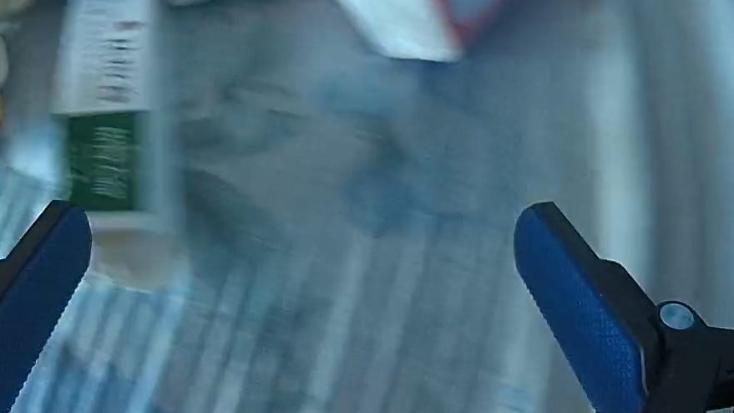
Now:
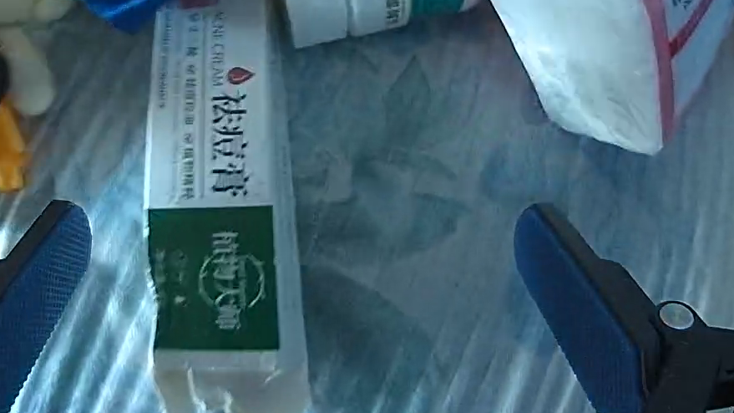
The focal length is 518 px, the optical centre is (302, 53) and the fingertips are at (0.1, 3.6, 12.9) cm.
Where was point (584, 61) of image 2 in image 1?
out of view
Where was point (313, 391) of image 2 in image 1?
[191, 267]
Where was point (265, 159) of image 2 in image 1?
[144, 79]
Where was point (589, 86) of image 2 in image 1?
[385, 9]
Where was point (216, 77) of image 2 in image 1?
[113, 26]
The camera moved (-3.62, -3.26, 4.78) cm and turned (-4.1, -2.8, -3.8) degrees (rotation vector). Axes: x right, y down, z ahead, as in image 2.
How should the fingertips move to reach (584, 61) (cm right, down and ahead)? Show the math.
In image 1: out of view, so can't triangulate
Depth ≈ 11.4 cm
Right of the camera ≈ 7.0 cm
Down from the camera ≈ 0.2 cm
Offset = (right, down, depth) − fingertips = (7.0, 0.2, 11.4) − (0.1, 3.6, 12.9) = (6.9, -3.4, -1.5) cm
Would closing now pinch that exact spot? no
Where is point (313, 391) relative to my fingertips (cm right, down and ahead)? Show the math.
In image 1: (191, 267)
Lens distortion: too large to triangulate
Depth ≈ 11.3 cm
Right of the camera ≈ 0.3 cm
Down from the camera ≈ 8.7 cm
Offset = (right, down, depth) − fingertips = (0.3, 8.7, 11.3) − (0.1, 3.6, 12.9) = (0.2, 5.1, -1.6) cm
Would closing now pinch that exact spot? no
